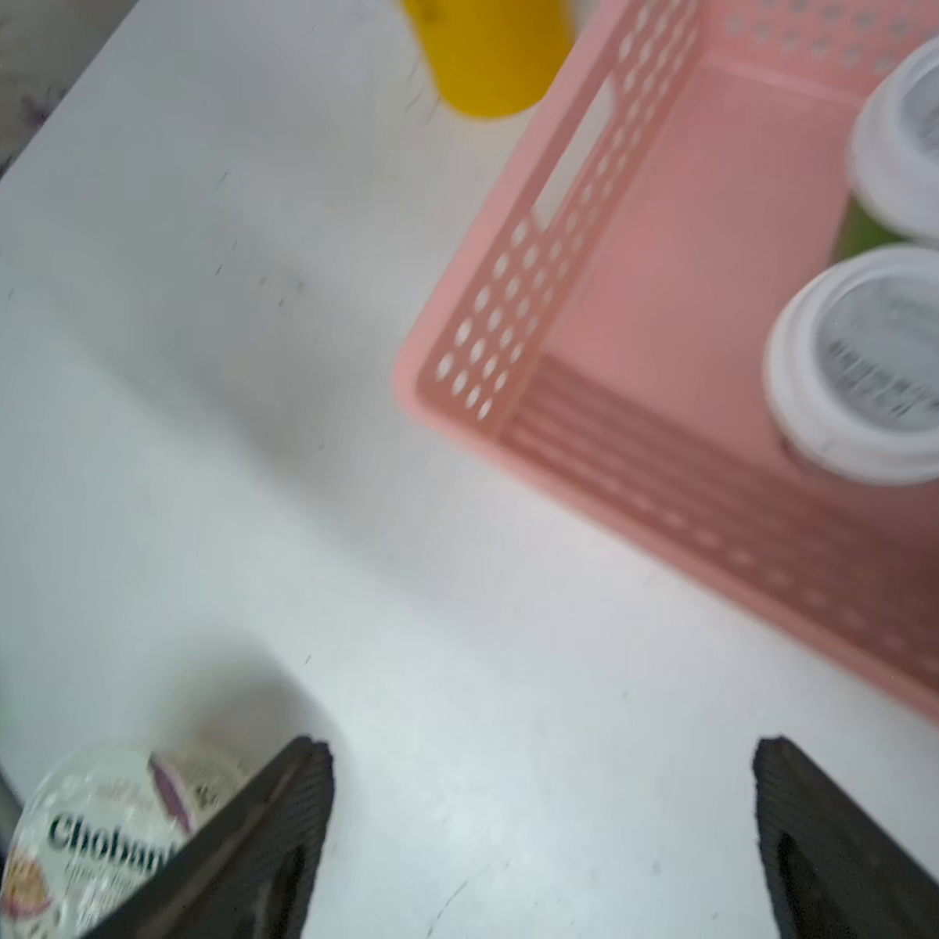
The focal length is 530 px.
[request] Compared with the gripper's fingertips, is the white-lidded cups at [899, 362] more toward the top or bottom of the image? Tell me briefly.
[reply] The white-lidded cups at [899, 362] is closer to the top edge than the gripper's fingertips.
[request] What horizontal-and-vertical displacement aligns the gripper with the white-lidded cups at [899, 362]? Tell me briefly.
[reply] Roughly 0.116 m to the right and 0.042 m up.
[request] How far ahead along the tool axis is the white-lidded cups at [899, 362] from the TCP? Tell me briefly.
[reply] Still 0.098 m.
